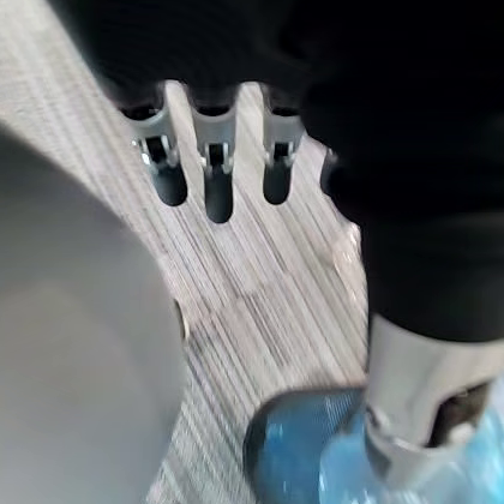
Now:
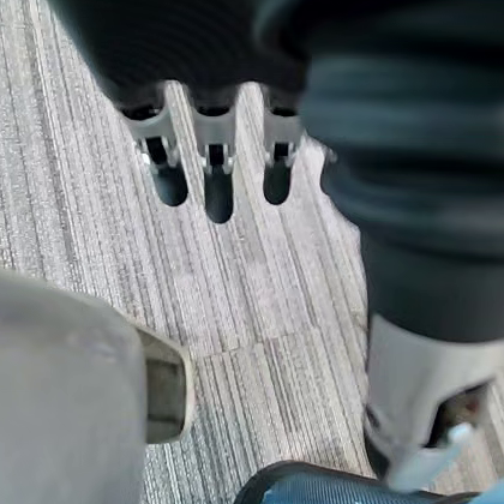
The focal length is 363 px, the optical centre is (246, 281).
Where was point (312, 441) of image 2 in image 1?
[303, 369]
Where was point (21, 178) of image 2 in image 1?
out of view
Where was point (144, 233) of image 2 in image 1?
hidden
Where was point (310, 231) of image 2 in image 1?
hidden
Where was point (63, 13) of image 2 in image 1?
on the gripper
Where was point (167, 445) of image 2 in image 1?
[180, 399]
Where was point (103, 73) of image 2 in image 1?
on the gripper
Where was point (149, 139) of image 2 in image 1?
on the gripper
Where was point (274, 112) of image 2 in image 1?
on the gripper
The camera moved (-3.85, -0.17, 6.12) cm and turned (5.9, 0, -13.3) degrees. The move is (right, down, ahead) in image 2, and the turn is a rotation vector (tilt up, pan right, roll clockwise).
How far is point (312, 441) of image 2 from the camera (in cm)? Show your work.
Same point in image 1: (303, 369)
Lens distortion: small
Corrected for the turn = (303, 369) rotated by (-5.9, 0, 13.3) degrees = (278, 421)
Shift in x = 278 − 312 = -34 px
Pixels from centre = 278 − 246 = 32 px
Depth = (focal length × move right − pixels from centre × move ahead) / shift = (363 × (-3.85) − 32 × 6.12) / (-34) = (-1397.55 − 195.84) / (-34) = -1593.39 / (-34) = 46.9 cm
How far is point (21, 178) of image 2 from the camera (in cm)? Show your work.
Same point in image 1: out of view, so can't triangulate
Estimated depth ≈ 40.2 cm
